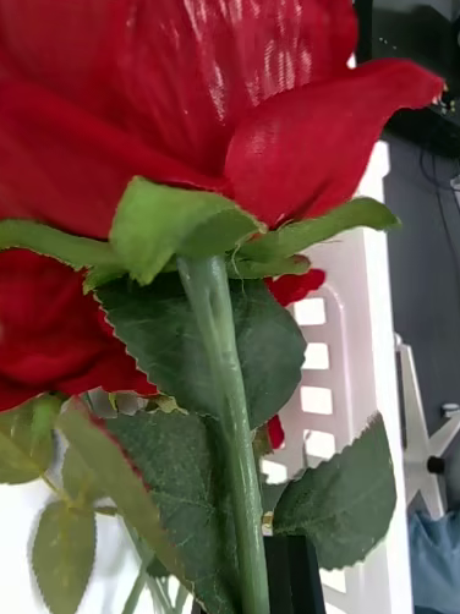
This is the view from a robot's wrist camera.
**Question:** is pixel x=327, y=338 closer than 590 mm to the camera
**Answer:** Yes

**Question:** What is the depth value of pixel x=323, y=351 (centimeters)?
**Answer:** 26.0 cm

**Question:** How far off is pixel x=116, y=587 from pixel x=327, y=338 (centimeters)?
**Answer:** 18.3 cm

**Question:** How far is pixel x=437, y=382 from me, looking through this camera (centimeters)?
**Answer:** 172.3 cm

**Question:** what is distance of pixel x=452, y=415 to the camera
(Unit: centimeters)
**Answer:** 174.3 cm

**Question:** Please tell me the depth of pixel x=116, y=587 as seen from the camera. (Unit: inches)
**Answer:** 10.6 in

